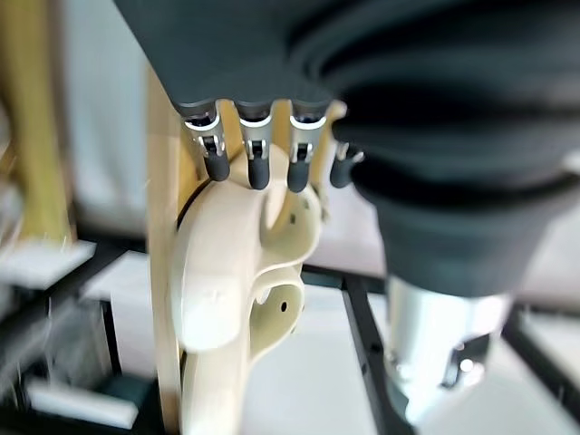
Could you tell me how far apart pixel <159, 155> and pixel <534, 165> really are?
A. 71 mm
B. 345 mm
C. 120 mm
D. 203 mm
C
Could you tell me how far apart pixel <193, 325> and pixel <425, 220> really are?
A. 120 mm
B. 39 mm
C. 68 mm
A
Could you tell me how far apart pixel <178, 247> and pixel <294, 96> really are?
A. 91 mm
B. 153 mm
A
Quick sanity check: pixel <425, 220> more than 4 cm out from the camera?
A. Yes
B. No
A
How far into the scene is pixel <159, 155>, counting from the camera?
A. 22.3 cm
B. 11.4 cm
B
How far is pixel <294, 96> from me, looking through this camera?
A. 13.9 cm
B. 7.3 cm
B
